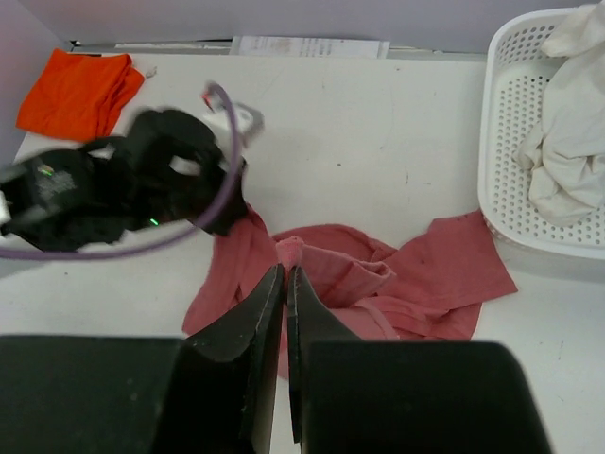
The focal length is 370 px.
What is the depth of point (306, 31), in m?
0.719
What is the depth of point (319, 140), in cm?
64.0
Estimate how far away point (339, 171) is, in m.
0.613
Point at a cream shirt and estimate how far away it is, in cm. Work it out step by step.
Pixel: (567, 142)
Endpoints: (560, 24), (560, 225)
Apparent span = 225 - 24 = 201 px
Real span ≈ 29.0 cm
Depth = focal length * real span / apparent span = 370 * 29.0 / 201 = 53.4 cm
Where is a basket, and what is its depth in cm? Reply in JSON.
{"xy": [506, 124], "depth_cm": 56.8}
